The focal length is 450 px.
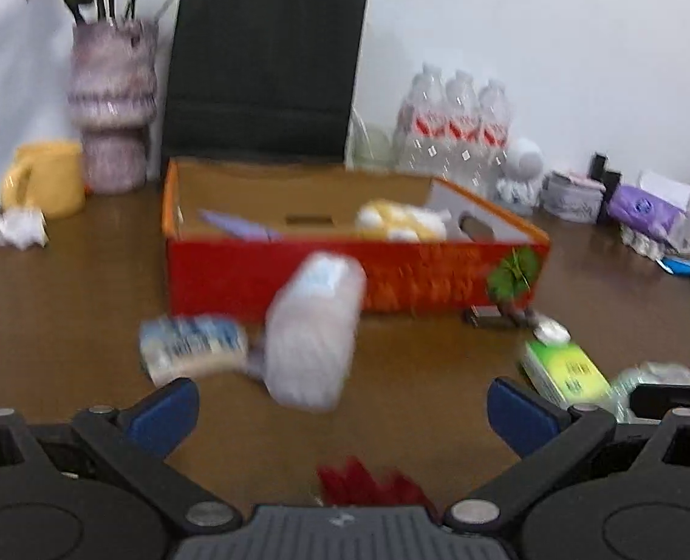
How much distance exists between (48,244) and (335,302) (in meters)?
0.339

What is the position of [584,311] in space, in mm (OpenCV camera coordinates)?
(250, 34, 428)

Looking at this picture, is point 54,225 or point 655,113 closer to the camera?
point 54,225

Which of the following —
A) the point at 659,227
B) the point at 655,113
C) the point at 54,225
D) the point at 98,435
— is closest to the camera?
the point at 98,435

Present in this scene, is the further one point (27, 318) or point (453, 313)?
point (453, 313)

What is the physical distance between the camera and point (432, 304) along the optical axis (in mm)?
365

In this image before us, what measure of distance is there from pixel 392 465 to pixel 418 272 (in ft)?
0.532

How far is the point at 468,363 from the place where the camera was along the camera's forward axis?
0.317 m

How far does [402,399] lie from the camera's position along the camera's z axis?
27.2 centimetres

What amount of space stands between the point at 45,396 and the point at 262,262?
16.5 cm

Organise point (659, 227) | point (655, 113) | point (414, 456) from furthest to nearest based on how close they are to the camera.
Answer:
1. point (655, 113)
2. point (659, 227)
3. point (414, 456)

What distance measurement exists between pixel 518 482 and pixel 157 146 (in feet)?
2.305

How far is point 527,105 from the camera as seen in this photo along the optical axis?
757mm

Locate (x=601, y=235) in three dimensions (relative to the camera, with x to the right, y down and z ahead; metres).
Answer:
(0.465, -0.078, 0.727)

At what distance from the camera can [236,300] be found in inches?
11.99

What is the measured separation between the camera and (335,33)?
535 millimetres

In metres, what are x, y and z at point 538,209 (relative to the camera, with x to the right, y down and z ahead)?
(0.380, -0.138, 0.829)

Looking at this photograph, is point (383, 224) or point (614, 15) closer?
point (383, 224)

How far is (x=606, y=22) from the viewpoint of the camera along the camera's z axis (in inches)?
27.67

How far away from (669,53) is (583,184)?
45.5 centimetres

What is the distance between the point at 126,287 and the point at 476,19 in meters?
0.690

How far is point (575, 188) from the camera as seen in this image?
2.530ft

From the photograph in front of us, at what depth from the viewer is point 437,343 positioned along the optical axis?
337 millimetres
